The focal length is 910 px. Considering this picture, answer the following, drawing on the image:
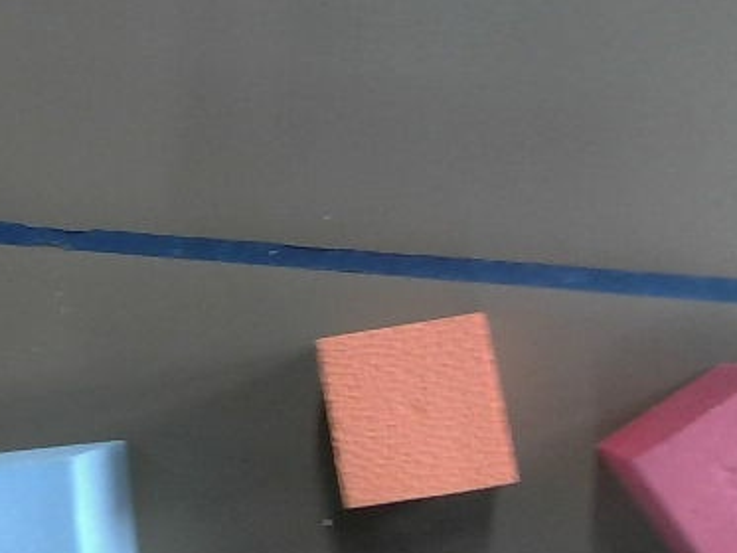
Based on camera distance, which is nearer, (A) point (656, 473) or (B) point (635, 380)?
(A) point (656, 473)

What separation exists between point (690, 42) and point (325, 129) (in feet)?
0.502

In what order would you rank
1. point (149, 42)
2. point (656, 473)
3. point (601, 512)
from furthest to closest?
point (149, 42) → point (601, 512) → point (656, 473)

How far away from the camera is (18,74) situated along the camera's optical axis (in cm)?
39.6

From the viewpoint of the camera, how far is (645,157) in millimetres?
380

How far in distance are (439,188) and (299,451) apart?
124mm

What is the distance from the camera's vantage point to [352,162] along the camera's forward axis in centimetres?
38.6

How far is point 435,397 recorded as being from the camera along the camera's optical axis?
317 millimetres

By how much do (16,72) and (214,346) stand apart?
0.150 m

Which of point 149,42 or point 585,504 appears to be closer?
point 585,504

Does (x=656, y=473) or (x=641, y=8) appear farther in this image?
(x=641, y=8)

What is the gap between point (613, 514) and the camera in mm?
369

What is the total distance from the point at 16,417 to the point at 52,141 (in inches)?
4.76

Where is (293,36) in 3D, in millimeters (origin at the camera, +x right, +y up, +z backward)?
(-32, 102, -391)

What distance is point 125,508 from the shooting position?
37.0 cm

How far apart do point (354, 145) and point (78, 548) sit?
0.193 m

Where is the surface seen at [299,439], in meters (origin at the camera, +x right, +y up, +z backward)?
(-0.029, -0.068, -0.378)

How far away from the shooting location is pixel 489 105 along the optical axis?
385mm

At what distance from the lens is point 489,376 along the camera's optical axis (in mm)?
317

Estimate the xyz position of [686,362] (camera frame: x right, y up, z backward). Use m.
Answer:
(0.127, -0.034, -0.372)

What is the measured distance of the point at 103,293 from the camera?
0.387 m

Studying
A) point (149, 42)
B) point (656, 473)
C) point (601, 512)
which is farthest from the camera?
point (149, 42)

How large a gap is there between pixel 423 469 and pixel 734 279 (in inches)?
6.08
